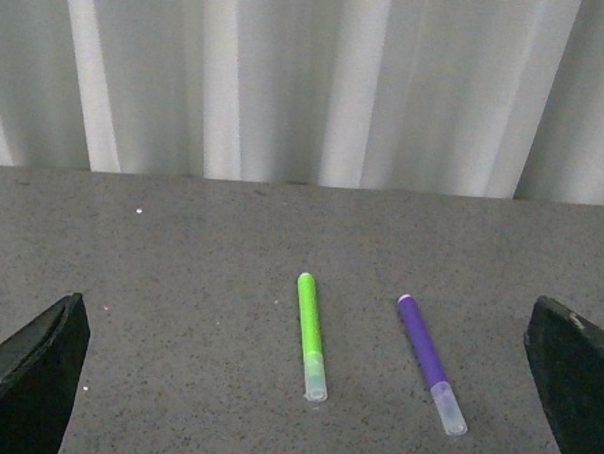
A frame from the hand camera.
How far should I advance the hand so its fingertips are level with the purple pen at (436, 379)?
The purple pen at (436, 379) is 216 millimetres ahead.
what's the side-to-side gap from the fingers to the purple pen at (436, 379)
That's 133 millimetres right.
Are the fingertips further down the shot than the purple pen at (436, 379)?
No.
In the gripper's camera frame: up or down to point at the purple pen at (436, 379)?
Head down to aim at the purple pen at (436, 379).
